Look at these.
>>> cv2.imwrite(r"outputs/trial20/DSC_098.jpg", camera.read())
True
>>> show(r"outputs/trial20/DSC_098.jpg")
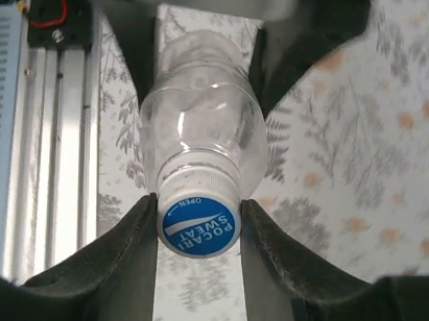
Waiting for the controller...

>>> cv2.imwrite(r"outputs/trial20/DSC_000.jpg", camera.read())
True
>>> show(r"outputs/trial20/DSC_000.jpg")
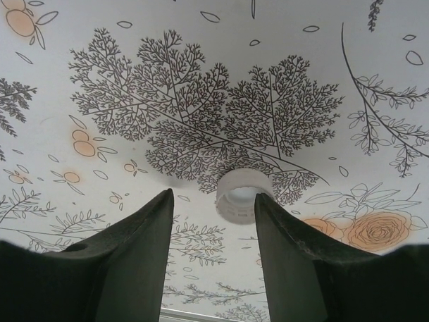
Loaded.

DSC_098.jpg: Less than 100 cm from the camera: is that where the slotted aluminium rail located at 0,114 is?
yes
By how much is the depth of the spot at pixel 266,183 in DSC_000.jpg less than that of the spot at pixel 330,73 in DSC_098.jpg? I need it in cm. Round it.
32
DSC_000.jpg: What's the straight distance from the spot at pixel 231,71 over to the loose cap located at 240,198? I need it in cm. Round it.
7
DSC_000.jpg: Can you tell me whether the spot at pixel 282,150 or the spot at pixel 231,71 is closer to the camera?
spot at pixel 231,71
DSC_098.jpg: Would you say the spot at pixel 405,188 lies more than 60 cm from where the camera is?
no
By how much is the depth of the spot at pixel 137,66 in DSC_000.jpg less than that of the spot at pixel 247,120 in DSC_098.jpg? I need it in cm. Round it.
6
